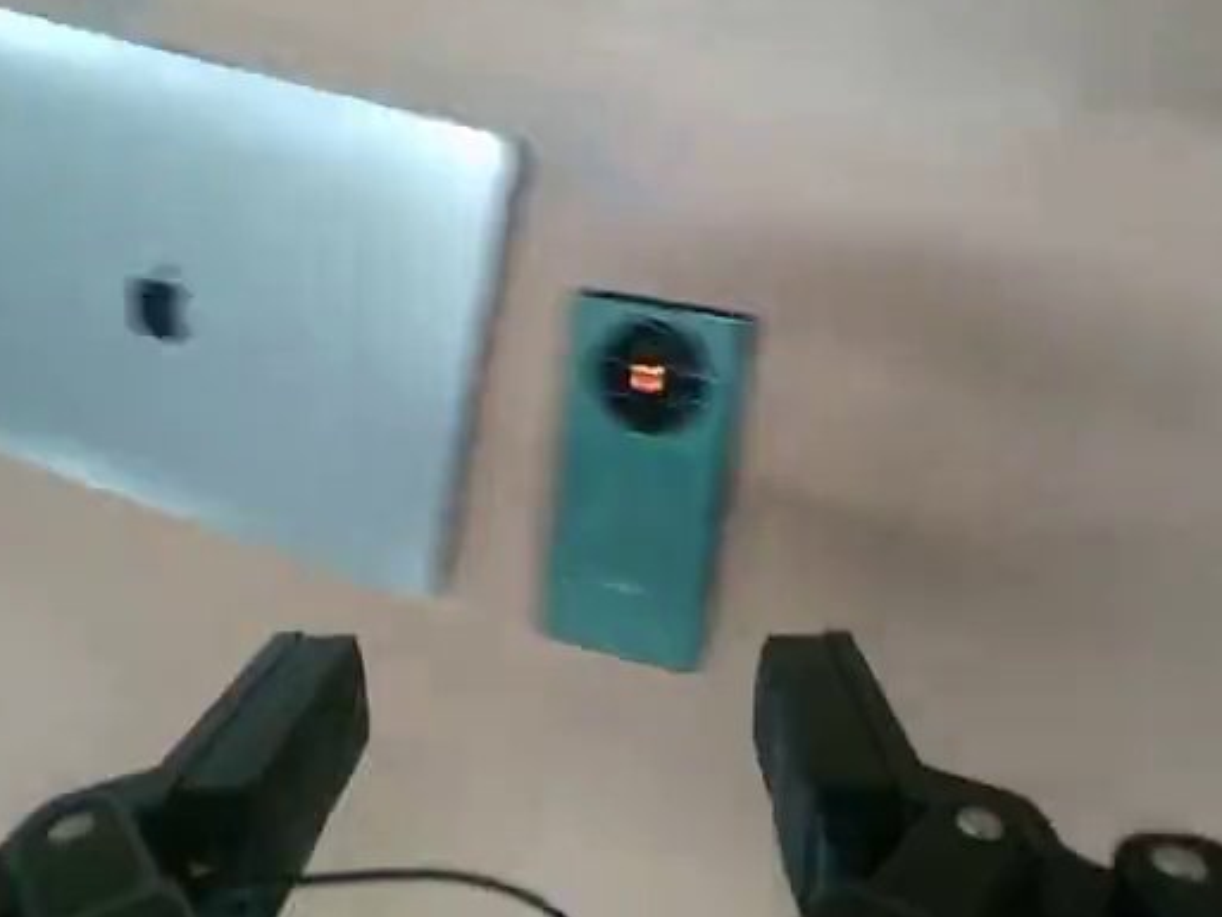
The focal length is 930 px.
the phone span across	7.3 cm
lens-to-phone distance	38.2 cm
